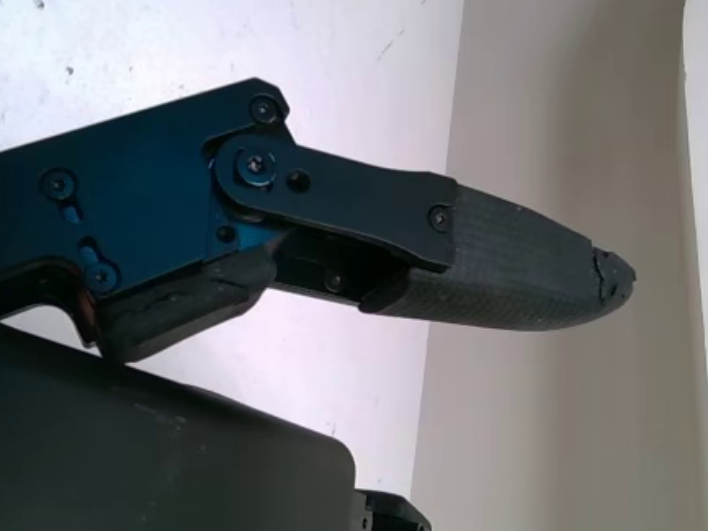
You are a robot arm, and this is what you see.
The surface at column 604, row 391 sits 664 millimetres from the camera.
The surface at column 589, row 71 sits 798 millimetres from the camera.
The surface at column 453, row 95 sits 833 millimetres from the camera.
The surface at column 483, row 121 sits 808 millimetres from the camera.
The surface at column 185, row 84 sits 323 millimetres from the camera.
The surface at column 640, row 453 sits 633 millimetres from the camera.
